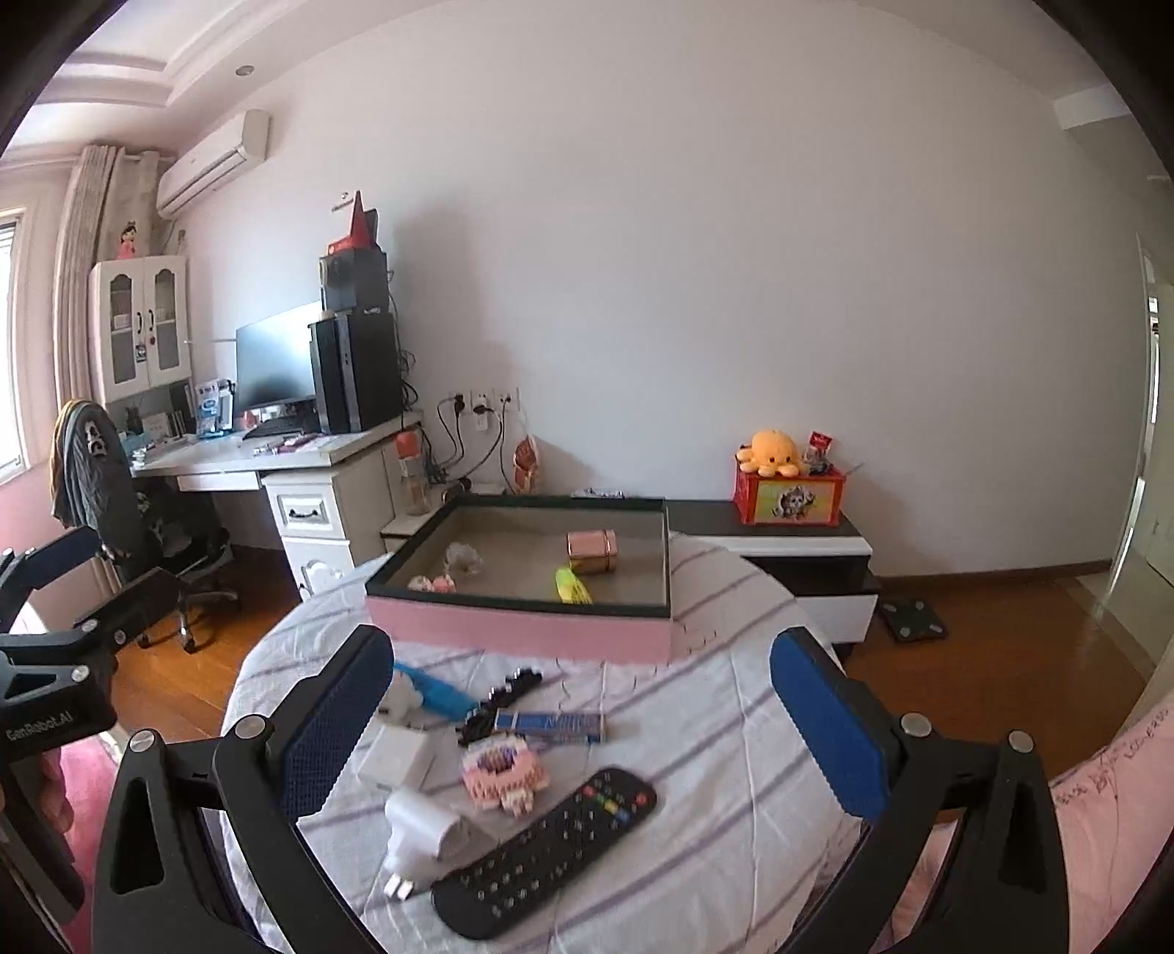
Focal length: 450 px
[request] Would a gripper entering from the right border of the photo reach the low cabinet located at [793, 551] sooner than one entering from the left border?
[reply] yes
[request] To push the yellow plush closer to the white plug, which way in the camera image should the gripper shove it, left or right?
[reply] left
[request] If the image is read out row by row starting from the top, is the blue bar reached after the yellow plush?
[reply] yes
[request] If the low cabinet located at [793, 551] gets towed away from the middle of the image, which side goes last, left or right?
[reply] left
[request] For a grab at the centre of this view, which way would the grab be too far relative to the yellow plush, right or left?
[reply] left
